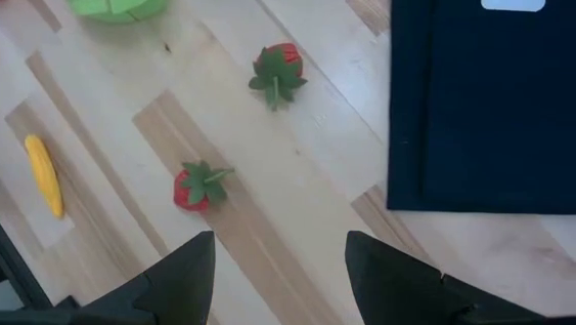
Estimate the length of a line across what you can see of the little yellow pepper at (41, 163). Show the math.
Physical span: about 6.9 cm
Opposite edges: (31, 134), (60, 217)
Apparent span = sqrt((60 - 31)^2 + (217 - 134)^2) = 88 px
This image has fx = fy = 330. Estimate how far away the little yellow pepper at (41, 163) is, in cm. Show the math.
Distance = focal length * physical span / apparent span = 330 * 6.9 / 88 = 25.9 cm
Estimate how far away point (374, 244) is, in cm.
9.4
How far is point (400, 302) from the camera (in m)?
0.07
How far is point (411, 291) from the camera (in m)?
0.07
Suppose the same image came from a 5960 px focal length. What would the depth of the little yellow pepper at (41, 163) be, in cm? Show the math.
Distance = focal length * physical span / apparent span = 5960 * 6.9 / 88 = 467.3 cm
